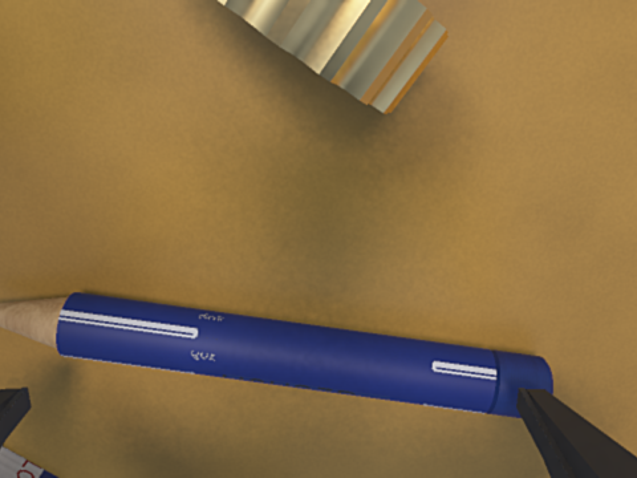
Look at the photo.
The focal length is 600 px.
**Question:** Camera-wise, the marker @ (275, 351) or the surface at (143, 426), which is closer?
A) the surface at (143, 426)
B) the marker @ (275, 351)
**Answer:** B

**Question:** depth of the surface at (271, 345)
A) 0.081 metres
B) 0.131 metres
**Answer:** B

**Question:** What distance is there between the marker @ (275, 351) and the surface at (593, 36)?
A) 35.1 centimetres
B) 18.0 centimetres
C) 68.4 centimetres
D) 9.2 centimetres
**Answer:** D

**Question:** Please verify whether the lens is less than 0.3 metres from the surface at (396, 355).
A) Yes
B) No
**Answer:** A

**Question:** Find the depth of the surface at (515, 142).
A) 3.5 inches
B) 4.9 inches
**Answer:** B

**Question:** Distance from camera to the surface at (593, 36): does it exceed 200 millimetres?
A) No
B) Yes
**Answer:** A

